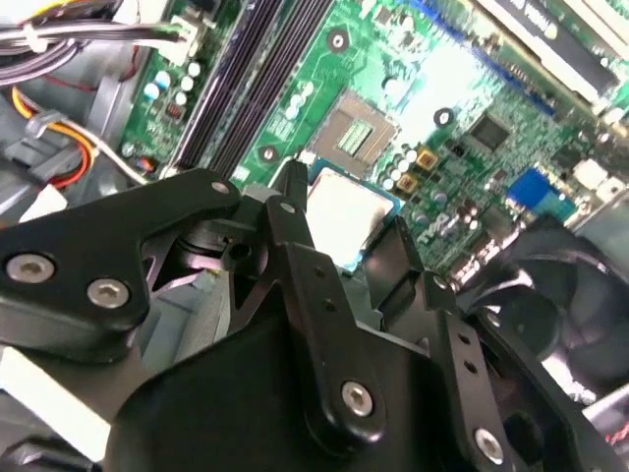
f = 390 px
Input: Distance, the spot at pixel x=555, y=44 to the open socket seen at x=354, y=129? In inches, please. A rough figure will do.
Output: approx. 4 in
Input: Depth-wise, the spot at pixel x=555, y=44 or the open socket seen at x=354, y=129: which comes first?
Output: the spot at pixel x=555, y=44
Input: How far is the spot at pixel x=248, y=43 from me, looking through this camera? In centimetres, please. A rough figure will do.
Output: approx. 20 cm
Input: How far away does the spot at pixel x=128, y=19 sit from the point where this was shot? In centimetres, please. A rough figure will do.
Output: approx. 19 cm
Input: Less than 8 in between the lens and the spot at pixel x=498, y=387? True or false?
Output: true
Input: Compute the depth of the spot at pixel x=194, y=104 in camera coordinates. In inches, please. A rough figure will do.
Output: approx. 9 in
